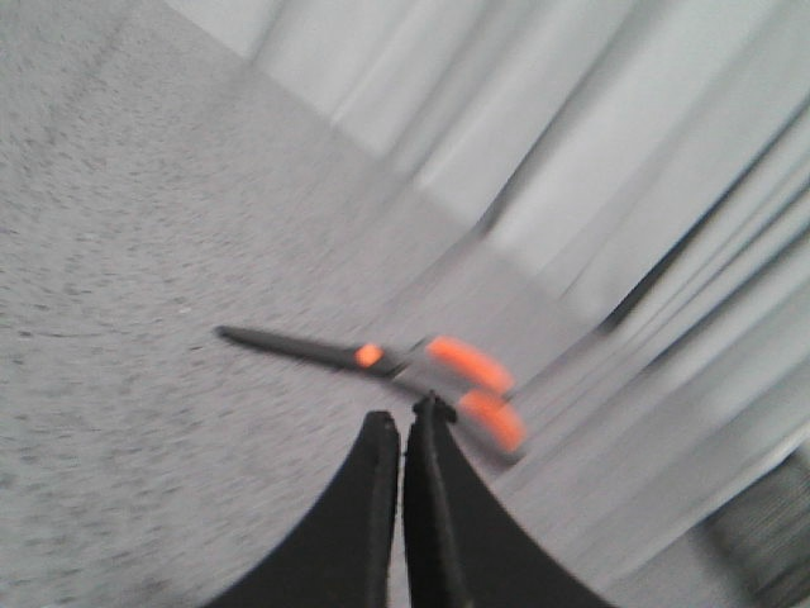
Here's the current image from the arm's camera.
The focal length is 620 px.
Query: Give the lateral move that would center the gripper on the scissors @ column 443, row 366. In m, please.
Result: right 0.025
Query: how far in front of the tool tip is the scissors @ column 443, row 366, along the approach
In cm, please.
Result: 22.2
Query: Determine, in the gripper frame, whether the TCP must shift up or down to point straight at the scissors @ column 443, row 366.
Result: down
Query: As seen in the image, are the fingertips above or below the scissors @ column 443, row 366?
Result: below
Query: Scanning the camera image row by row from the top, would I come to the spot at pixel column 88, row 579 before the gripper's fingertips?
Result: no
